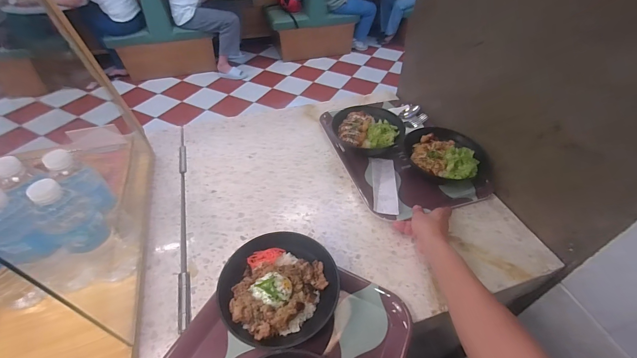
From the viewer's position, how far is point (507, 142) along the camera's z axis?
0.66 meters

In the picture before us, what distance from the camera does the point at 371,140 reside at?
72.3cm

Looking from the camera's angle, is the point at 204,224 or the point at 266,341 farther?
the point at 204,224

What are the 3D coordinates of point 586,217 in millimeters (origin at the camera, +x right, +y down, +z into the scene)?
(470, 67, 515)

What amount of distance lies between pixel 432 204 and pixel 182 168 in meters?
0.62

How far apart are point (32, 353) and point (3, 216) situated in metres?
0.23

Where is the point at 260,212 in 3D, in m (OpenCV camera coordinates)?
(-0.128, 0.074, 0.647)

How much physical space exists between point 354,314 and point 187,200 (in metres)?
0.44

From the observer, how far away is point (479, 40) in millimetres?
668

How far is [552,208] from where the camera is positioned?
0.58m

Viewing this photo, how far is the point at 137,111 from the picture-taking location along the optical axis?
2494mm

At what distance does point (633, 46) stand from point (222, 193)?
744 millimetres

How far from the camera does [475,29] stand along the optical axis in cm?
66.9

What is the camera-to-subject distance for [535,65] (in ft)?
1.86

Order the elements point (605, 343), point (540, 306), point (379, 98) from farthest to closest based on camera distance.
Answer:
point (379, 98) > point (540, 306) > point (605, 343)

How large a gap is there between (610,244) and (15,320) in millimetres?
954

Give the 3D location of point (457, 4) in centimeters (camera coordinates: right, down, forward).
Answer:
(32.6, -41.2, 69.2)

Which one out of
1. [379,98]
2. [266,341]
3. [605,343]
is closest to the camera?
[266,341]

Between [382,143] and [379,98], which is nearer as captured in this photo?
[382,143]

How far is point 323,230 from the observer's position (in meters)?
0.61

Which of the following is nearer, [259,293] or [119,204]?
[259,293]

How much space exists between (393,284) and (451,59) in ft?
1.91

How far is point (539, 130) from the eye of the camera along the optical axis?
1.891ft
